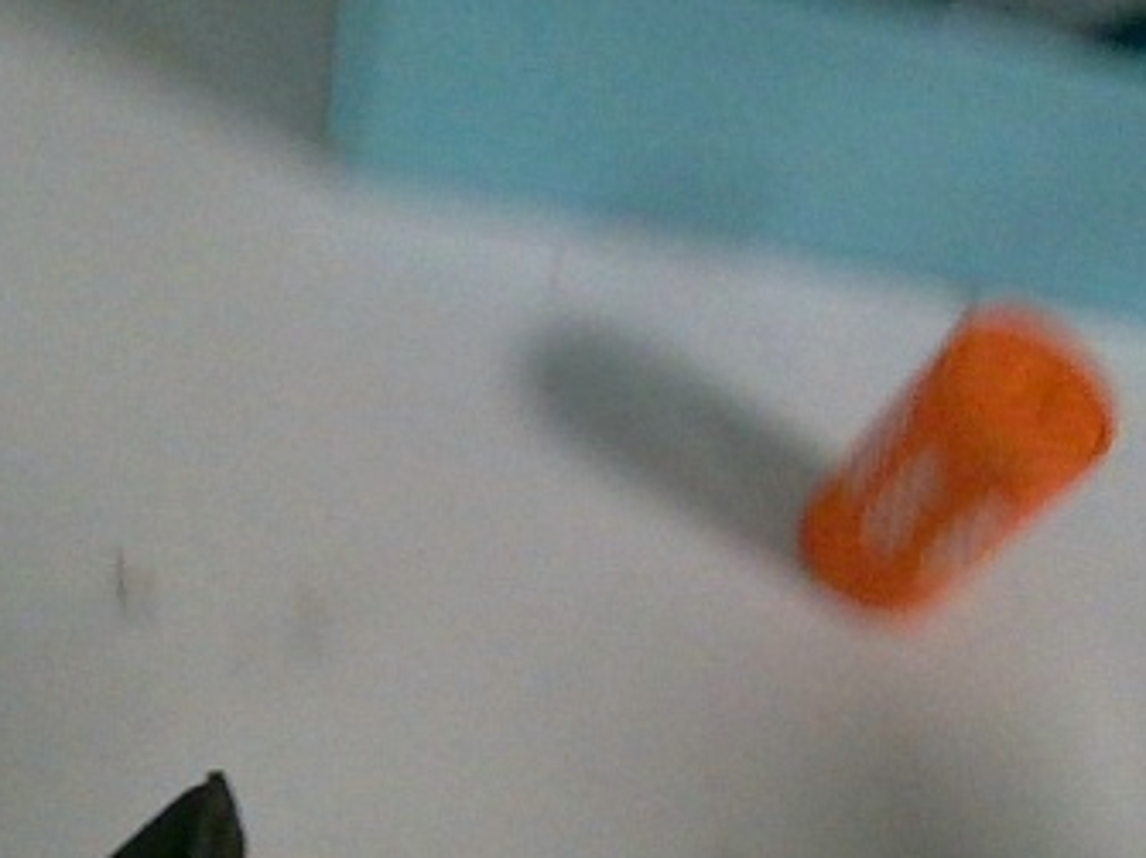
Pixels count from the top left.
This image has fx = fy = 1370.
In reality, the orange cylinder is 42 millimeters wide.
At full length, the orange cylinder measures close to 86 millimeters.
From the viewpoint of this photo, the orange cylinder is 305 millimeters away.
